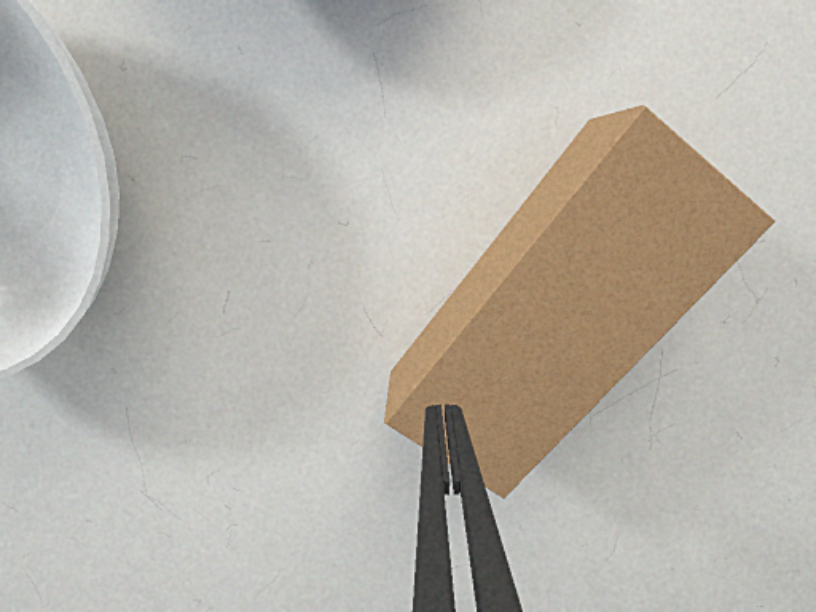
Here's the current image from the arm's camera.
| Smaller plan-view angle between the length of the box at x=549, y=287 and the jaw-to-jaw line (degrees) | 53° |
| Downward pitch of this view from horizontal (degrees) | 72° |
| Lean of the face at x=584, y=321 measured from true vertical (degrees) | 90° |
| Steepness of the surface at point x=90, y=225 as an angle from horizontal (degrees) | 36° |
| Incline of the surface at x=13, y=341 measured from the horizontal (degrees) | 59° |
